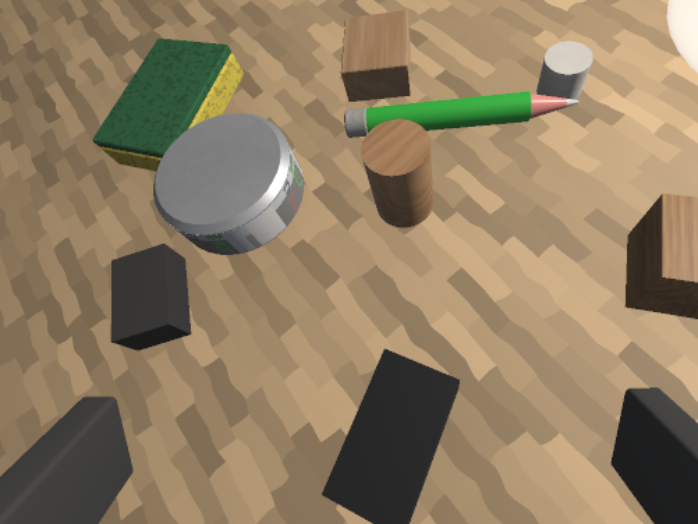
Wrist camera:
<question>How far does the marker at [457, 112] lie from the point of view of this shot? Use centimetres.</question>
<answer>25.4</answer>
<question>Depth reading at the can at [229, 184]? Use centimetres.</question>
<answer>24.3</answer>
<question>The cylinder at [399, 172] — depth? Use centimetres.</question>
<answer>20.2</answer>
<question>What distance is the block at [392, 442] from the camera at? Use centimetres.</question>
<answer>17.6</answer>
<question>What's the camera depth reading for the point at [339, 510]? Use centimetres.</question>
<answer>19.6</answer>
